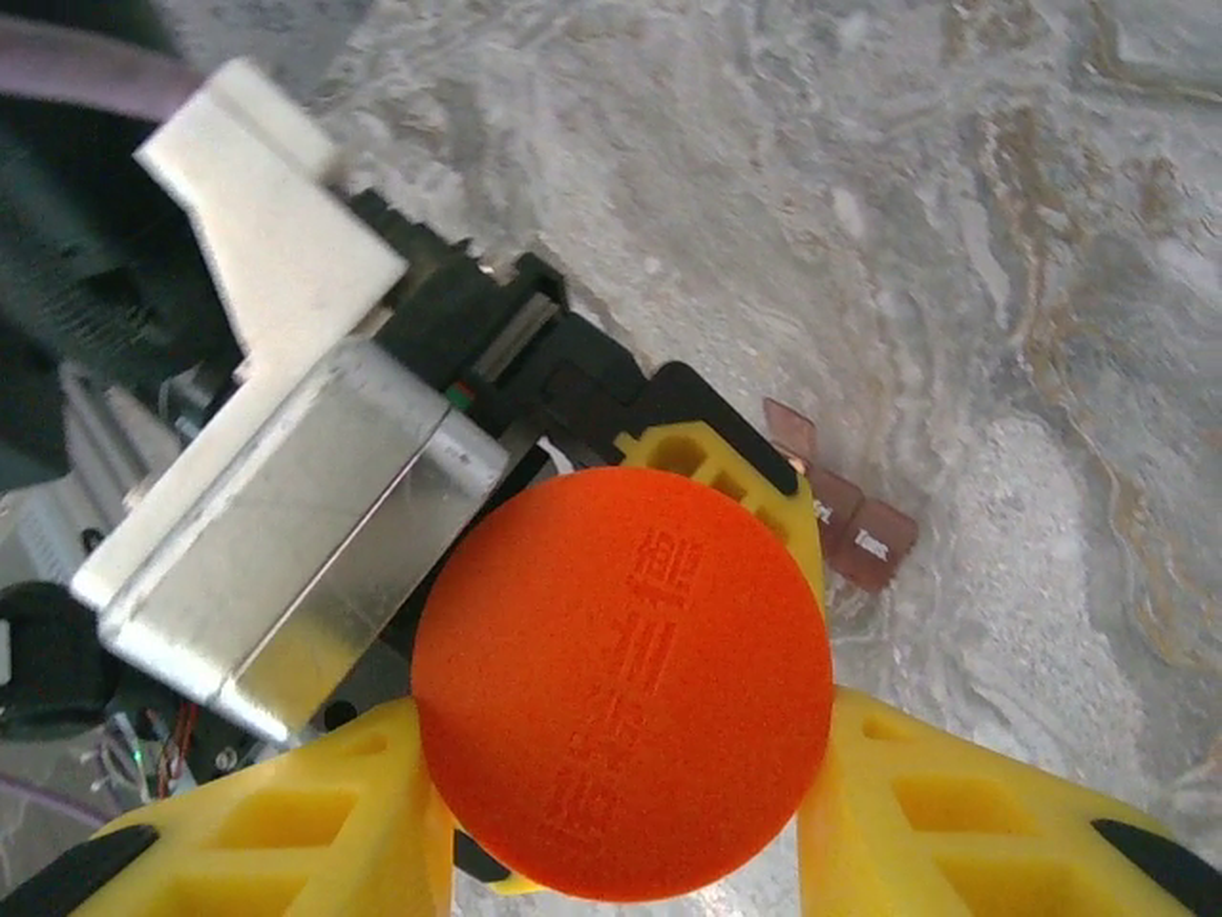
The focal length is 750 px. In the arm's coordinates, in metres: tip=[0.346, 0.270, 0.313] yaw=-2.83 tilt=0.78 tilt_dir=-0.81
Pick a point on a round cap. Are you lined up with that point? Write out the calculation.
Round cap: at (621, 650)
Going straight down, the gripper lands at: (622, 741)
Offset right in the image ≈ 0.005 m
Offset up in the image ≈ 0.011 m
Image right, in the arm's axes = (cos(yaw), sin(yaw)) = (cos(-2.83), sin(-2.83)) = (-0.952, -0.307)
Image up, in the arm's axes = (-sin(yaw), cos(yaw)) = (0.307, -0.952)
Move = offset right * image right + offset up * image up = 0.005 * (-0.952, -0.307) + 0.011 * (0.307, -0.952) = (-0.001, -0.012) m
New position = tip + move = (0.346, 0.270) + (-0.001, -0.012) = (0.345, 0.258) m
Length of the move = sqrt((-0.001)^2 + (-0.012)^2) = 0.012 m
Lined up (within 0.02 m)? 0.012 < 0.02, so yes
